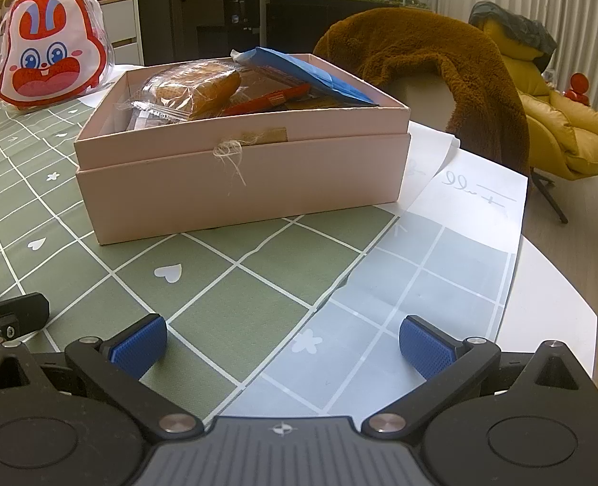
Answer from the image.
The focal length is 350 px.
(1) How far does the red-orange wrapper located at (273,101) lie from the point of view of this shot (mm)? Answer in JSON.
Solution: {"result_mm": 244}
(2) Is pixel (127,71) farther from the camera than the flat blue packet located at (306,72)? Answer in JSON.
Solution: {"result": true}
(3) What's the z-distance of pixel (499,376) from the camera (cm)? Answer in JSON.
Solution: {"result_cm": 7.8}
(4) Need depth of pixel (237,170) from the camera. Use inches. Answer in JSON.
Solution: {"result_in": 7.6}
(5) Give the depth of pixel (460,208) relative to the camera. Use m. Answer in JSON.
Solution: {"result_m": 0.240}
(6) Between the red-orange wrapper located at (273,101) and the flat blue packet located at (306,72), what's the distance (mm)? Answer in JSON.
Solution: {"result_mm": 35}
